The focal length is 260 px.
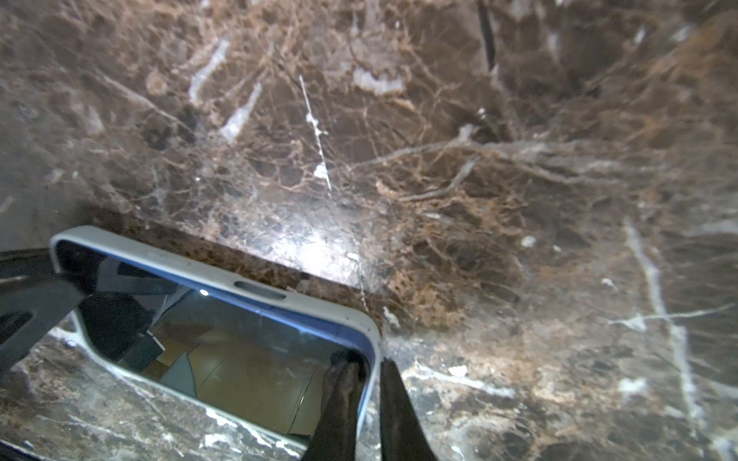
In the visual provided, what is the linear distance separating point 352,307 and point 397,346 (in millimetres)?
25

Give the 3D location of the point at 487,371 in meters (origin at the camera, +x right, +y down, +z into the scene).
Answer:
(0.048, 0.055, 0.105)

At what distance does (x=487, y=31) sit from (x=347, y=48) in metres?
0.04

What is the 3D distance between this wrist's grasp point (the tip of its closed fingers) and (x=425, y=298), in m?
0.03

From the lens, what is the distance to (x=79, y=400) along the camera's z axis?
0.574 ft

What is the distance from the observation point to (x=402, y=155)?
0.276 feet

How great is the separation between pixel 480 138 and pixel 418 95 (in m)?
0.02

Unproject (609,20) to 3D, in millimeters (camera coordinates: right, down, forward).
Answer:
(60, -49, 64)

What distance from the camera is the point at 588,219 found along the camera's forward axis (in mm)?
80

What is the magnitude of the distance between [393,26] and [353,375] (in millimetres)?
101

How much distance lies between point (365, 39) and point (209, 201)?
3.18 inches

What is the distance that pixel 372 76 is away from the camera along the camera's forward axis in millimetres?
78

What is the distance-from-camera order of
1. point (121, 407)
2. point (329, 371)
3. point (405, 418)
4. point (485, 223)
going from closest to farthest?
point (405, 418) < point (485, 223) < point (329, 371) < point (121, 407)

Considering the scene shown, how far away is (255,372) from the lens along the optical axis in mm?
120

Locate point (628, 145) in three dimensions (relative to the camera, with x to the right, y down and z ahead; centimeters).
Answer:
(7.3, -2.2, 7.2)

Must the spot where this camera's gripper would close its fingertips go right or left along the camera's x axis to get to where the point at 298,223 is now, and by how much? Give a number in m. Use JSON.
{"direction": "left", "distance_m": 0.026}

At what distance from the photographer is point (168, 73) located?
9.0 cm

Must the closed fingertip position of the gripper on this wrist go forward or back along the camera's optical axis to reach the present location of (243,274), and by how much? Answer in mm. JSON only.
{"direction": "forward", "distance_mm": 18}

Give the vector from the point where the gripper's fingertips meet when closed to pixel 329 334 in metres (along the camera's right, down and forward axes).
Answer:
(-0.014, -0.013, 0.002)

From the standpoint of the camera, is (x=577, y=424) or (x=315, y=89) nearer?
(x=315, y=89)

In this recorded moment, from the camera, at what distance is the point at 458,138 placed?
0.08 m

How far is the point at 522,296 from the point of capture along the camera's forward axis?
92 mm

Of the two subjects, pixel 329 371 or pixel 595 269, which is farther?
pixel 329 371

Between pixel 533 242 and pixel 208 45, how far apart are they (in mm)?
123

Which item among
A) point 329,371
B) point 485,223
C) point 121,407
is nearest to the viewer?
point 485,223

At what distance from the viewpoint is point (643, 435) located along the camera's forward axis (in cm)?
10.1

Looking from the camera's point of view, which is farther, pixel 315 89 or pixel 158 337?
pixel 158 337
